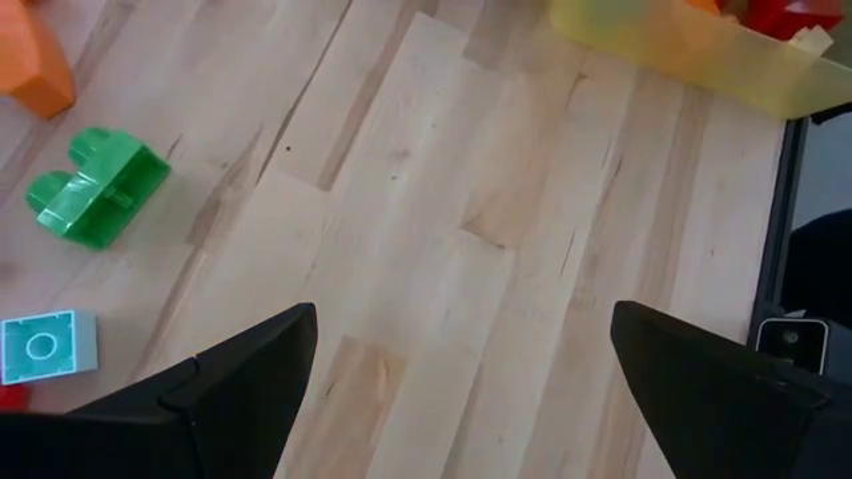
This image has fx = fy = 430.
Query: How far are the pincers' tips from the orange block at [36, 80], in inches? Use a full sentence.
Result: Measured from the fingertips, the orange block at [36, 80] is 11.0 in away.
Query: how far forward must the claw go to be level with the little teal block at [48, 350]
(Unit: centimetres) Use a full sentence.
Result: The little teal block at [48, 350] lies ahead of the gripper tips, along the gripper axis, by 8.8 cm.
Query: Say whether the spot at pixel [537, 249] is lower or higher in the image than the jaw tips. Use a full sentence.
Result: In the image, the spot at pixel [537, 249] appears higher than the jaw tips.
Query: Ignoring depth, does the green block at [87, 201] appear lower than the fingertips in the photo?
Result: No.
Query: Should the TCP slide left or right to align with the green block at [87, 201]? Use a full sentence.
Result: The side of the gripper that the green block at [87, 201] is on is the left.
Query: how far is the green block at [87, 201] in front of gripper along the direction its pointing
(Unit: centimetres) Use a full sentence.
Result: Measured along the approach axis, the fingertips are short of the green block at [87, 201] by 12.1 cm.
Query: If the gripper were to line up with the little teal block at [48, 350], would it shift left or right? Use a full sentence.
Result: Relative to the end effector, the little teal block at [48, 350] falls on the left.
